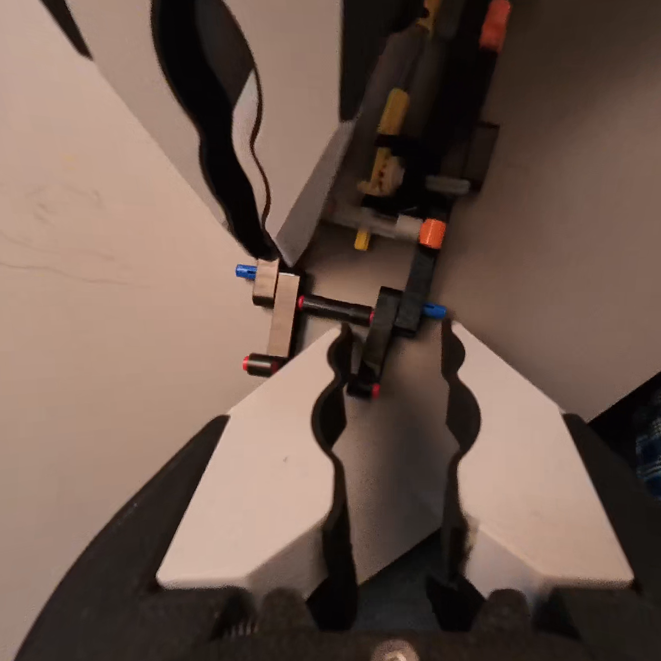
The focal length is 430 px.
How far does the red pin near (376, 391) lie from the point of view of this shot? -> 5.8 inches
Can you tell how far the lego build near (445, 150) is from the camera? -> 5.8 inches
How much distance lies between pixel (61, 249) and the grey table near (28, 359), point to point? -> 1.7 inches
Is it pixel (13, 440) or pixel (423, 514) that's farther from the camera? -> pixel (13, 440)
Which is nearer to the camera, would you say: pixel (61, 249) or pixel (565, 279)? -> pixel (565, 279)
How far back from the lens is the grey table near (28, 359)? -> 7.1 inches
What's the z-distance of pixel (451, 507) from the camera? -> 2.7 inches
What is the distance between the lego build near (445, 150) and the red pin near (376, 391), measured point to point? -> 3.4 inches
